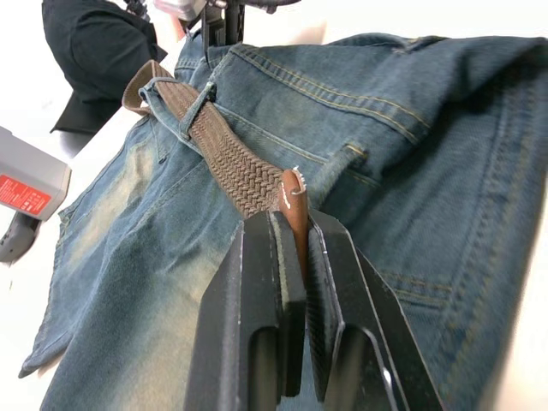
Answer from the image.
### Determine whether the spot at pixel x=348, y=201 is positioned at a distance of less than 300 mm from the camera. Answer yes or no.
yes

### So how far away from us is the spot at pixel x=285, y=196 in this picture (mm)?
around 83 mm

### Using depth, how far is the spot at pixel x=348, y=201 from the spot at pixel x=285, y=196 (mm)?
around 80 mm

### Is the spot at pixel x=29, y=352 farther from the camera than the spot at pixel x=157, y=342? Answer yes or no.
yes

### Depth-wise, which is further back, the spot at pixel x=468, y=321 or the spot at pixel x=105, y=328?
the spot at pixel x=105, y=328

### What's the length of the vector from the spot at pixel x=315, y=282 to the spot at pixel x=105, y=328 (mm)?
around 219 mm

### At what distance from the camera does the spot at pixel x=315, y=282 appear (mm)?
around 70 mm

